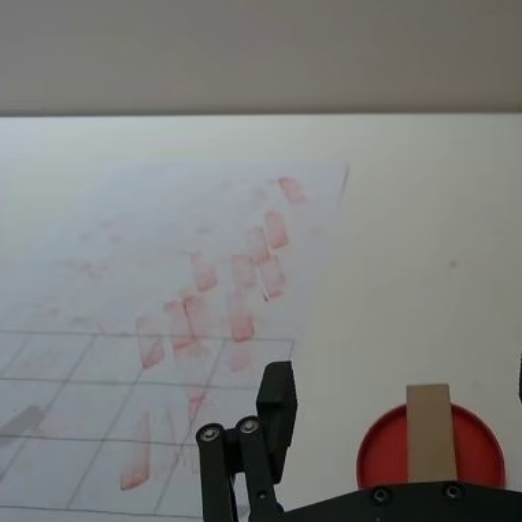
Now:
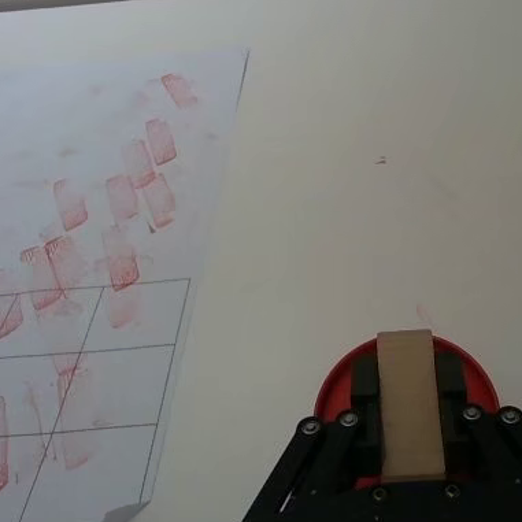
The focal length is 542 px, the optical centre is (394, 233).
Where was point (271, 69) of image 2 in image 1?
[368, 181]
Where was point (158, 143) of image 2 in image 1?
[275, 230]
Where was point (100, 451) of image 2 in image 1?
hidden
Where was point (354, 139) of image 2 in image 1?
[431, 243]
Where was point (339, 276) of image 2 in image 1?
[412, 351]
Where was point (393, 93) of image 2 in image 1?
[465, 210]
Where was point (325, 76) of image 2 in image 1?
[410, 190]
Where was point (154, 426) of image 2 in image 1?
hidden
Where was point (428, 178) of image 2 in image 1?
[489, 282]
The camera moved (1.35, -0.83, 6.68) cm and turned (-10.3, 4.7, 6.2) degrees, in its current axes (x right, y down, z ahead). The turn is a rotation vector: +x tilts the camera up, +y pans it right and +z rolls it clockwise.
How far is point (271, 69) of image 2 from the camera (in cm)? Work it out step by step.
Same point in image 1: (368, 181)
Lens distortion: small
Corrected for the turn = (368, 181) rotated by (10.3, -4.7, -6.2) degrees = (310, 85)
Disparity in x = 310 - 271 = 39 px
Pixels from centre = 310 - 394 = -84 px
Depth = (focal length × move right - pixels from centre × move ahead) / disparity = (542 × 1.35 - (-84) × 6.68) / 39 = (731.7 - (-561.12)) / 39 = 1292.82 / 39 = 33.1 cm
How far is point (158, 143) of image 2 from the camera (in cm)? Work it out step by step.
Same point in image 1: (275, 230)
Lens distortion: small
Corrected for the turn = (275, 230) rotated by (10.3, -4.7, -6.2) degrees = (220, 146)
Disparity in x = 220 - 158 = 62 px
Pixels from centre = 220 - 394 = -174 px
Depth = (focal length × move right - pixels from centre × move ahead) / disparity = (542 × 1.35 - (-174) × 6.68) / 62 = (731.7 - (-1162.32)) / 62 = 1894.02 / 62 = 30.5 cm
